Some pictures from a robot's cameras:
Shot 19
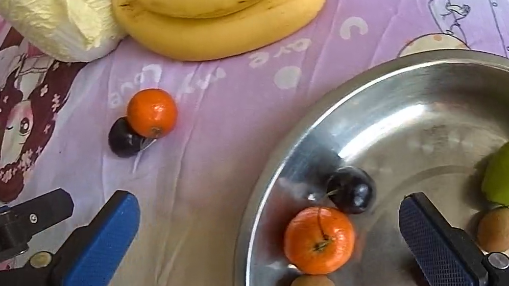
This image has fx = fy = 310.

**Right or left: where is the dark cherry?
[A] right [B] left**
[A]

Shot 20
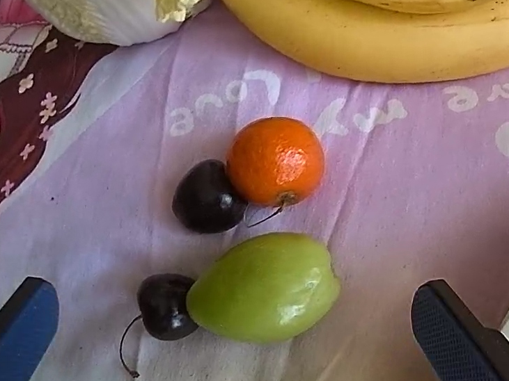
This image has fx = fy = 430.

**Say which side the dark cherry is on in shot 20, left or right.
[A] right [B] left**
[B]

